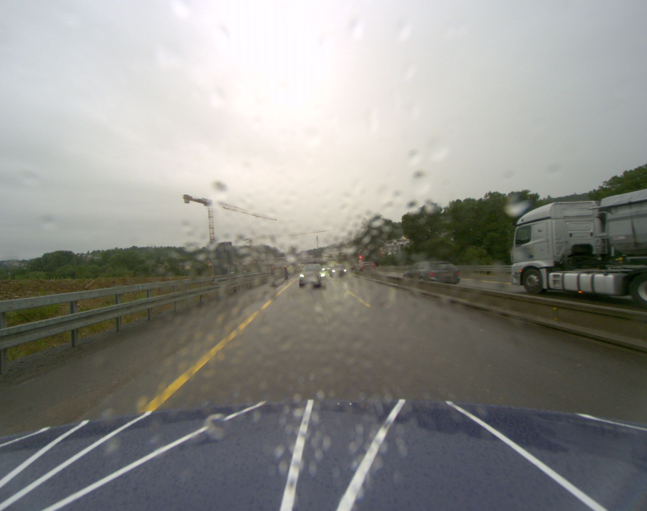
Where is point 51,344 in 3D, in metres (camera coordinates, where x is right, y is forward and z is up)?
(-4.85, 4.51, -1.58)

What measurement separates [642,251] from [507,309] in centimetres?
512

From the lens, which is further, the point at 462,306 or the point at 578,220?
the point at 578,220

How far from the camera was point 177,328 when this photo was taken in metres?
7.32

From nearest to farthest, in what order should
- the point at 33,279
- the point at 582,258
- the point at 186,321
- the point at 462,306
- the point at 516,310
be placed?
1. the point at 516,310
2. the point at 186,321
3. the point at 462,306
4. the point at 582,258
5. the point at 33,279

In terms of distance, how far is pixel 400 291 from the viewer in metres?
14.4

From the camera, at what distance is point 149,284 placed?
791 inches

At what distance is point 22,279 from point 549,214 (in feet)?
75.6

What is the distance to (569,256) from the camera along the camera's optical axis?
9.93 m

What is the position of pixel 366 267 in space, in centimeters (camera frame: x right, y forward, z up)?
(491, 3157, -141)

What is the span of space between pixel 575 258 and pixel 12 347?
48.8 feet

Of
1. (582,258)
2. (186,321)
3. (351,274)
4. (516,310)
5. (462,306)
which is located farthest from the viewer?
(351,274)

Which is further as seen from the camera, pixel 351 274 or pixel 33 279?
pixel 351 274

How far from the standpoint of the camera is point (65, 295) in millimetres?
12678

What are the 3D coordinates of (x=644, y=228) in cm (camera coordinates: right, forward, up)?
(867, 778, 73)

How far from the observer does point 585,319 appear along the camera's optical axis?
5.04 metres

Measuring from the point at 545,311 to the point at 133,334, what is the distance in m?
9.82

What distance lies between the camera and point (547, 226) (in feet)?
35.9

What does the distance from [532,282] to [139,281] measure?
2357 cm

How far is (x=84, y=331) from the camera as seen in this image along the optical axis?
5205 mm

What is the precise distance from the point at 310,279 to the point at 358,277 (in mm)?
12295

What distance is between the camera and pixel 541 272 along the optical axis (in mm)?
11138

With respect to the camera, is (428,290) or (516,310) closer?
(516,310)
